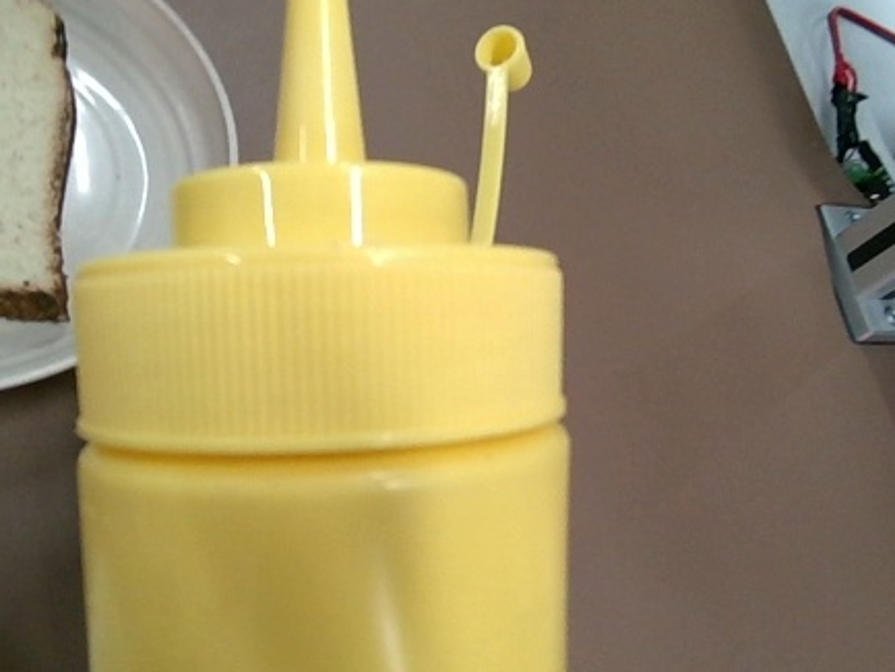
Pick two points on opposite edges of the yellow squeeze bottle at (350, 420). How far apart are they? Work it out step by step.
True size ≈ 5.5 cm
Endpoints: (82, 427), (561, 415)
Size in pixels = √((561 − 82)² + (427 − 415)²) = 479 px
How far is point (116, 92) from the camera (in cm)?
29.9
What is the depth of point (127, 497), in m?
0.08
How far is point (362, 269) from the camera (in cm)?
7.9
